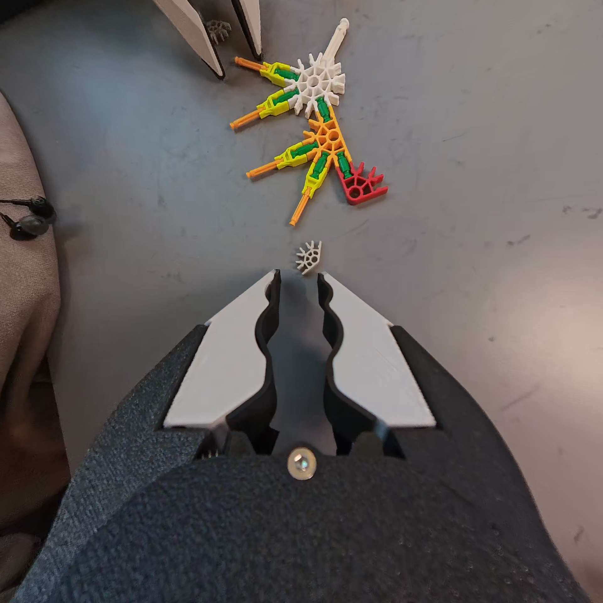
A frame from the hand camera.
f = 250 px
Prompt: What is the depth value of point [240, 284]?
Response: 164 millimetres

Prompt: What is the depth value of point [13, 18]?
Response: 203 millimetres

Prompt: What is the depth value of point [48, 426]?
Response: 185 millimetres

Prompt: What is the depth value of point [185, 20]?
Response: 143 millimetres

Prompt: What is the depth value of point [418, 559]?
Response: 40 millimetres

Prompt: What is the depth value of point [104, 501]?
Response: 50 millimetres

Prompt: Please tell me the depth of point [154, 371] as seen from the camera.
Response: 77 millimetres

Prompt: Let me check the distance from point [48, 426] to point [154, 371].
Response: 191 millimetres

